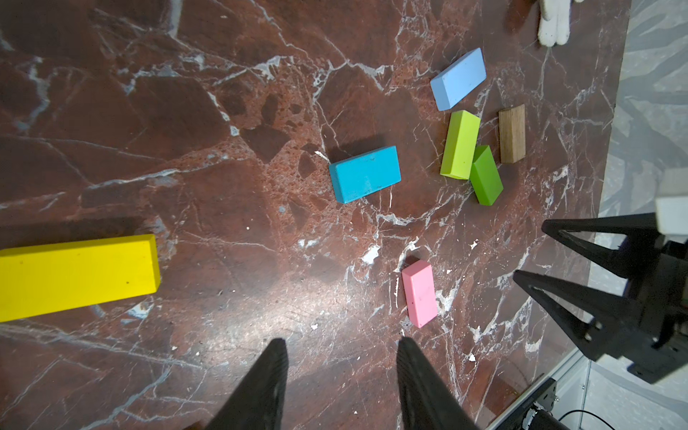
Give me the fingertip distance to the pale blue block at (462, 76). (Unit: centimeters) About 24.7 centimeters
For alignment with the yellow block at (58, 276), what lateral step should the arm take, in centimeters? Left by 14.1 centimeters
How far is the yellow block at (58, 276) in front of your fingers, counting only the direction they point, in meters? About 0.031 meters
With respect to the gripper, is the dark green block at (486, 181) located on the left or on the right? Right
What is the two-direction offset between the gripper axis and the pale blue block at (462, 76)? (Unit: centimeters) Right by 11.4 centimeters; up by 9.3 centimeters
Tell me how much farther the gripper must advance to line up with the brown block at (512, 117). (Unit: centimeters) About 23.4 centimeters
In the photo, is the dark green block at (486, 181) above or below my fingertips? Above
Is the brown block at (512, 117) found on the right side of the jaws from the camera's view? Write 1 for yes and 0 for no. 1
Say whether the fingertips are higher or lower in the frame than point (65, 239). Lower
